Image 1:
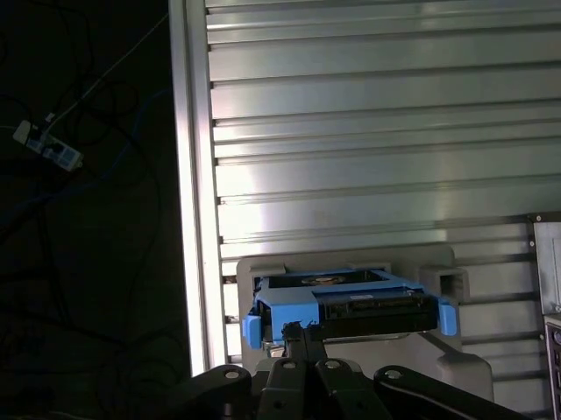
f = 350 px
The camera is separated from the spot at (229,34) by 35 cm.
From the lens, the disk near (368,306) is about 19 cm away.
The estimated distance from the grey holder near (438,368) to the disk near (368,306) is 7 cm.
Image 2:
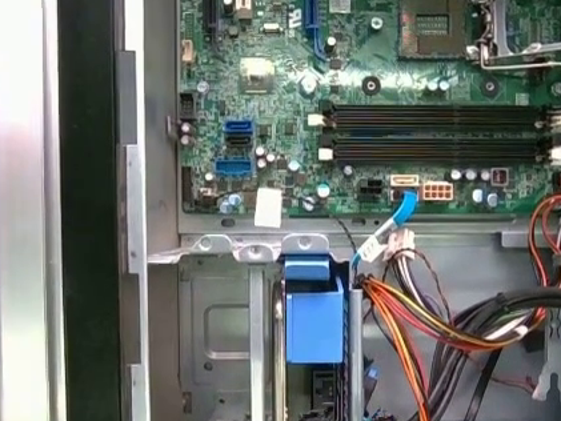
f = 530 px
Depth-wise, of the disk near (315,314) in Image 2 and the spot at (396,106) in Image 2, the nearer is the disk near (315,314) in Image 2.
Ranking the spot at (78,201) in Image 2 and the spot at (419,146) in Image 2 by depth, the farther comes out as the spot at (419,146) in Image 2.
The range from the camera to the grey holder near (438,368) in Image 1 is 21 cm.
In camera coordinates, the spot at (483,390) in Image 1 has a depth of 20 cm.
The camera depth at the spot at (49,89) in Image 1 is 114 cm.
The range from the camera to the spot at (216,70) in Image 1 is 35 cm.
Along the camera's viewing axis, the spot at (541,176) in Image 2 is 33 cm out.
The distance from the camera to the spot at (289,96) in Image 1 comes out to 35 cm.
